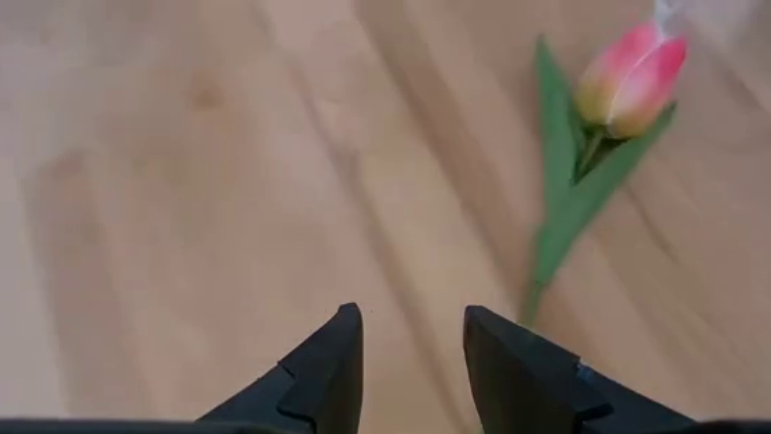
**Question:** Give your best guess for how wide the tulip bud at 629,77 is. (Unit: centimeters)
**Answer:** Just about 3.4 cm.

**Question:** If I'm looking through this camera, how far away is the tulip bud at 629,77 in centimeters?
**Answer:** Maybe 18.4 cm.

